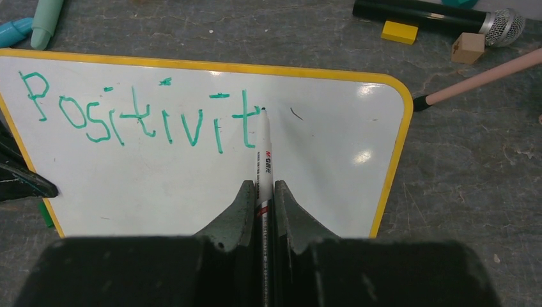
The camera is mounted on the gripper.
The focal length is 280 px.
[request] Which would the camera see as farther away: point (256, 58) or point (366, 222)?
[reply] point (256, 58)
[request] Taking point (413, 185) as the reference, how far behind it is point (233, 23) in depth?
[reply] roughly 112 mm
[request] Camera distance of point (523, 97)?
[reply] roughly 390 mm
[request] am i right that point (22, 131) is further from camera than point (211, 31)
[reply] no
[request] How far is point (413, 185) from point (523, 97)?
[reply] roughly 210 mm
